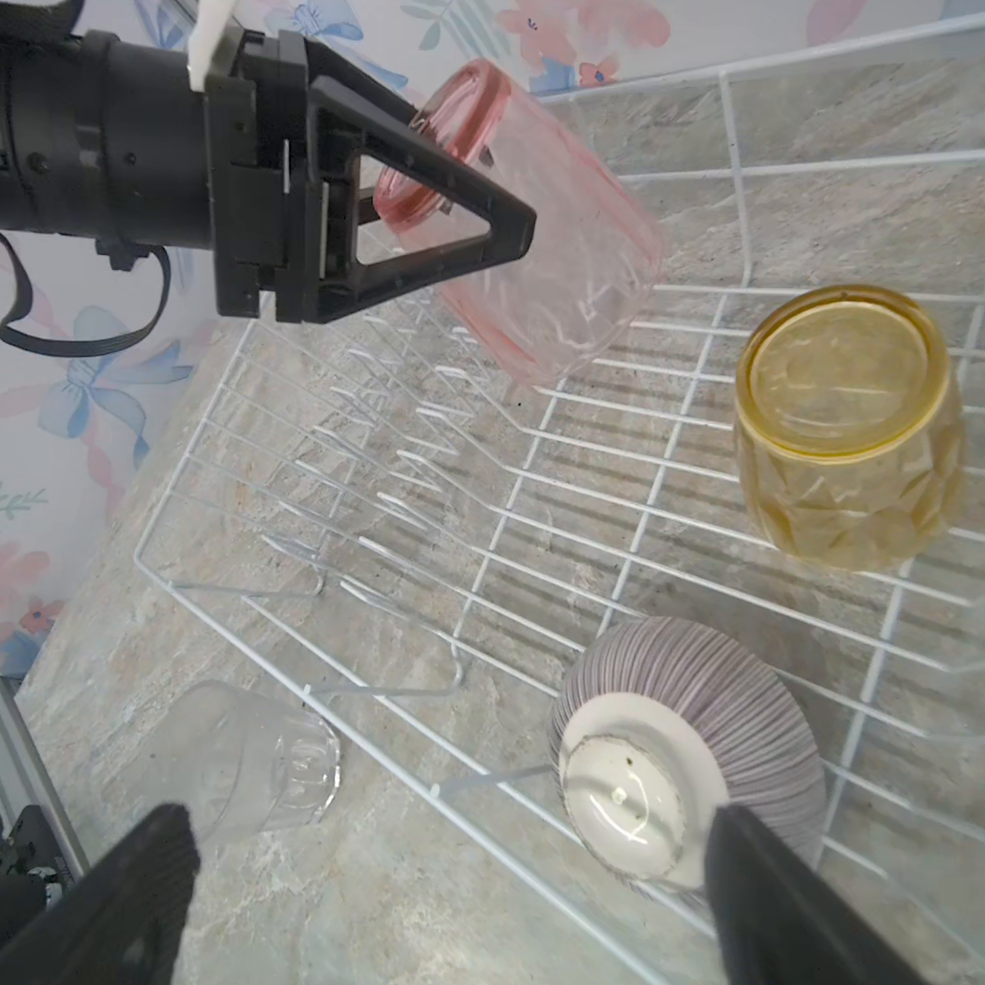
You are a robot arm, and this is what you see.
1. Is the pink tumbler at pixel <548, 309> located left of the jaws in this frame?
Nope
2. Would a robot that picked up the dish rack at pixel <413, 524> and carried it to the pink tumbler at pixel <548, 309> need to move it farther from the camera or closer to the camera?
Closer
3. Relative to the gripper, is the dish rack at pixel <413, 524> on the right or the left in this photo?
Left
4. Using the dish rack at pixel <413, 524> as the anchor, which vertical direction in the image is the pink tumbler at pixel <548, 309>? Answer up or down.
Up
